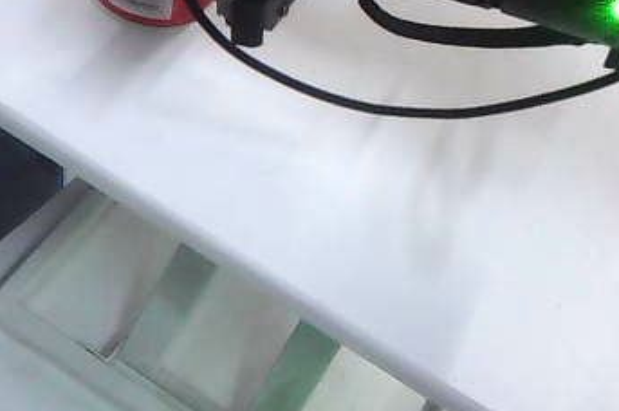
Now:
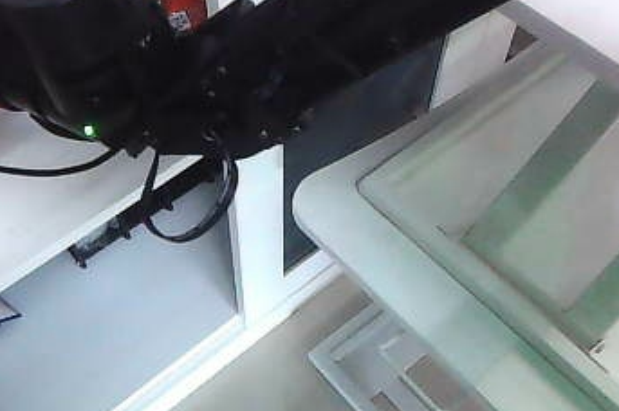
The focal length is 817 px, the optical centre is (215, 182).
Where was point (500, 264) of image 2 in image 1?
[163, 379]
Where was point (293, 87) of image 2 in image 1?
moved
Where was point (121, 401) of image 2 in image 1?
out of view
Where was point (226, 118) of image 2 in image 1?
moved
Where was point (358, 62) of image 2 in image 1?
moved
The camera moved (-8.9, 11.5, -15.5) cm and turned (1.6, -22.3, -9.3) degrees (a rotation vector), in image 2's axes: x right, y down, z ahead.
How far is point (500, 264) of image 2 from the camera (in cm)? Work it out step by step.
In image 1: (163, 379)
Lens distortion: small
Without the rotation = (163, 379) rotated by (-1.6, 22.3, 9.3) degrees = (454, 428)
Disparity in y = 428 − 264 = 164 px
Pixels from centre = 428 − 182 = 246 px
Depth = (focal length × move down − pixels from centre × move ahead) ÷ disparity = (817 × 11.5 − 246 × (-15.5)) ÷ 164 = (9395.5 − (-3813)) ÷ 164 = 13208.5 ÷ 164 = 80.5 cm
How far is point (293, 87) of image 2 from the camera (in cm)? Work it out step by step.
In image 1: it moved, so can't triangulate
Depth ≈ 37.8 cm
